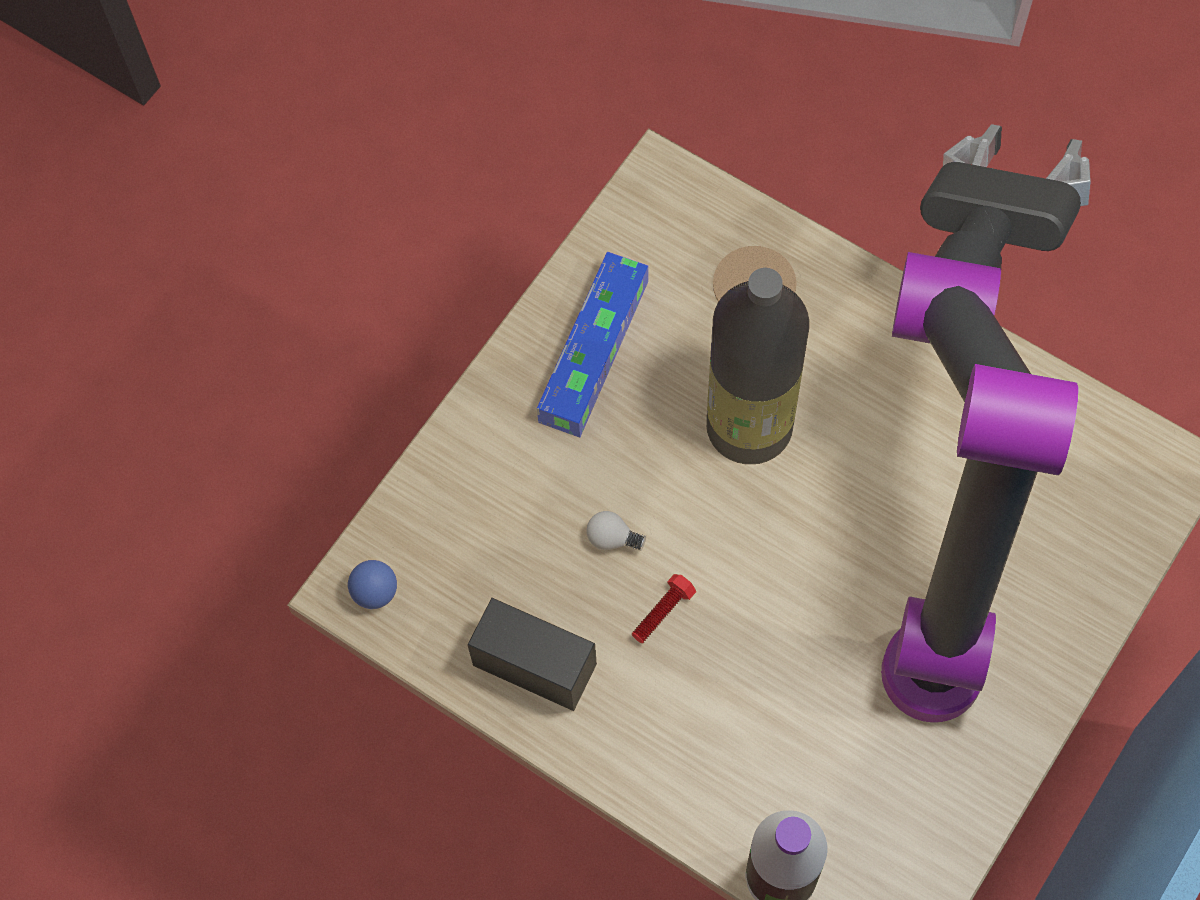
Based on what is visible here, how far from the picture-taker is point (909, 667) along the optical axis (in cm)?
187.6

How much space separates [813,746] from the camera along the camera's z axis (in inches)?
77.41

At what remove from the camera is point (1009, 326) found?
122.07 inches

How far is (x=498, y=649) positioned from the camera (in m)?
1.94

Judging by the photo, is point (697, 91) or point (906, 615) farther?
point (697, 91)

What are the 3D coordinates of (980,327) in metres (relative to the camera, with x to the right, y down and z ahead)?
(0.308, -0.099, 1.681)

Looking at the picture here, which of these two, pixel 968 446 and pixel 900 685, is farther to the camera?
pixel 900 685

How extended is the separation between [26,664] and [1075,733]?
147.1 centimetres

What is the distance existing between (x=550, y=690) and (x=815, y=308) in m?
0.50

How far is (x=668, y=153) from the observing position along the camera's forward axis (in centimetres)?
222.0

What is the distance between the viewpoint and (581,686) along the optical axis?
6.449 feet

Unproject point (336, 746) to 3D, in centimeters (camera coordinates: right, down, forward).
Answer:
(-36.5, 41.1, 287.5)

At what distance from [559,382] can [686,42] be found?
1.37 m

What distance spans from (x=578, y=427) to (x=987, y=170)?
477 mm

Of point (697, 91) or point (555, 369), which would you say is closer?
point (555, 369)

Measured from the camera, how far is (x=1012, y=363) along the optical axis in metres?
1.63

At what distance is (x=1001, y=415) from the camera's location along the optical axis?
1579 millimetres
